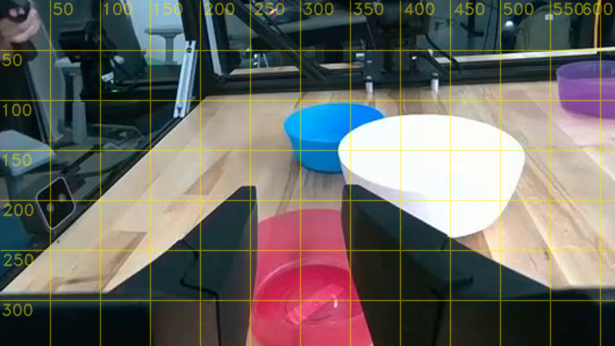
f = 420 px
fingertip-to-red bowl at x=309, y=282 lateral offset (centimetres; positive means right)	2.6
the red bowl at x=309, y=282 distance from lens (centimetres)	32.5
